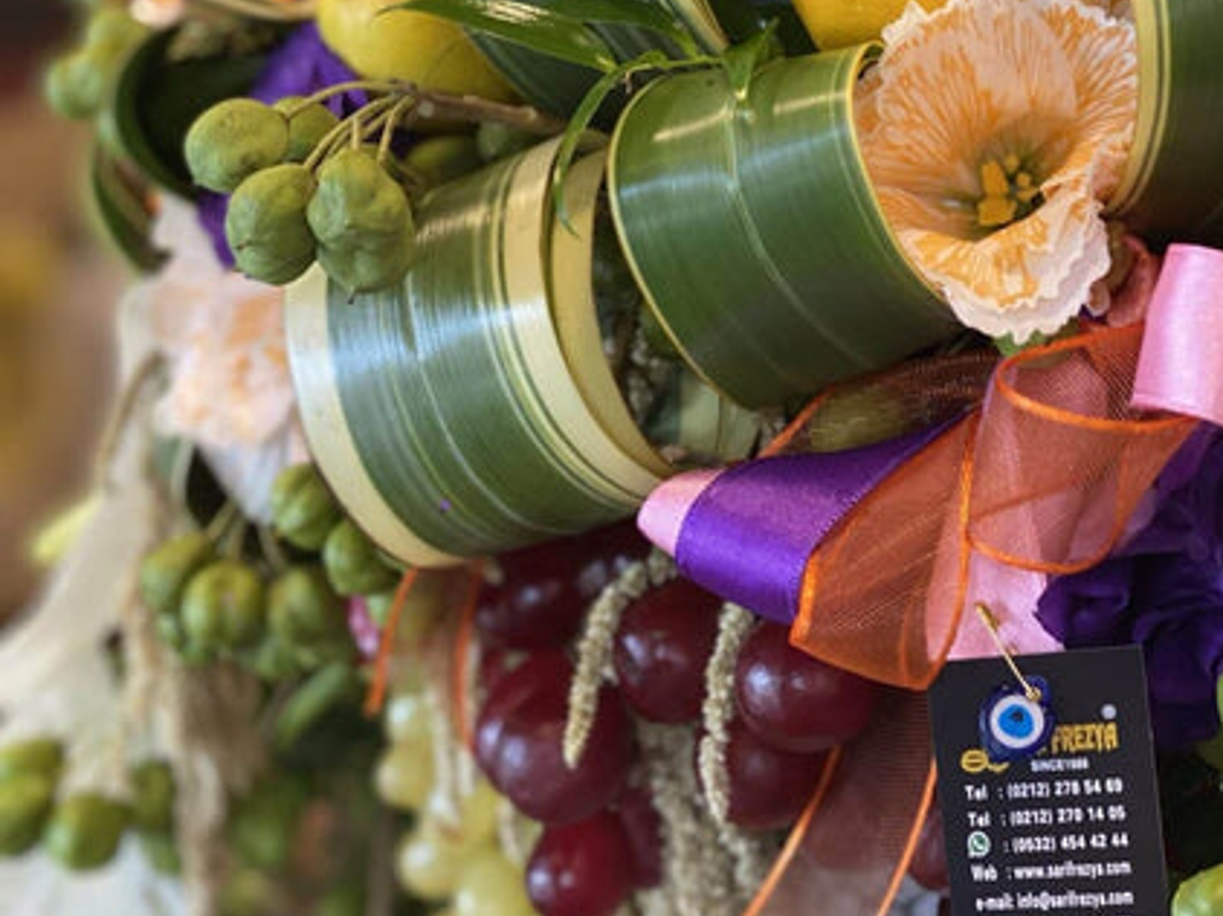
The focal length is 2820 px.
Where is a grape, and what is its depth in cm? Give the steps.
Location: (540, 743)
Endpoints: (508, 676), (595, 810)
Span in pixels = √((595 - 508)² + (810 - 676)²) = 160 px
True span ≈ 3.5 cm
Depth = focal length × true span / span in pixels = 2820 × 3.5 / 160 = 61.7 cm
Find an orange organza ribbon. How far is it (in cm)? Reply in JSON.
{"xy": [908, 630], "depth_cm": 55.0}
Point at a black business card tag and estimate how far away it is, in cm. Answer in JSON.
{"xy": [1059, 873], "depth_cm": 53.6}
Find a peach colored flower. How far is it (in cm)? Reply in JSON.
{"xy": [1007, 134], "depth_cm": 55.1}
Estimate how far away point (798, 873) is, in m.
0.615
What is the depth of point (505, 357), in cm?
56.8
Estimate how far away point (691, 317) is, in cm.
55.0
